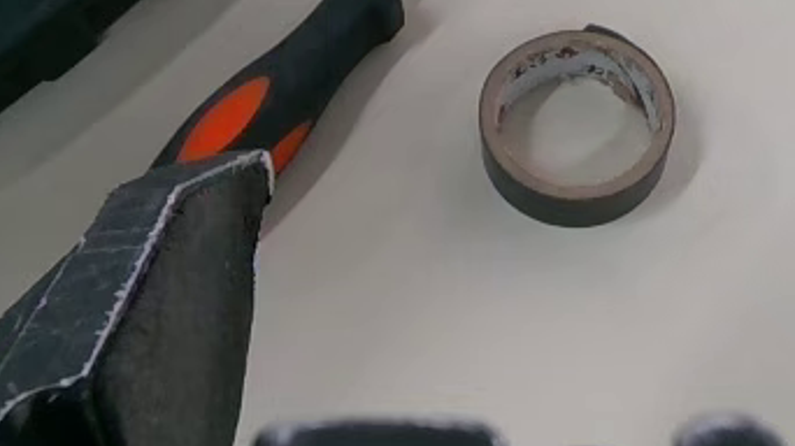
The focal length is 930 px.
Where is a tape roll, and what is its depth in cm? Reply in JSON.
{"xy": [582, 54], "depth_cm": 24.2}
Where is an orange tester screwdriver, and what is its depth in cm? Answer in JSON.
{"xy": [266, 108], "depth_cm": 22.8}
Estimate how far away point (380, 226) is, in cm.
23.1
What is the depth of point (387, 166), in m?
0.24
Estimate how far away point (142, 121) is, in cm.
24.5
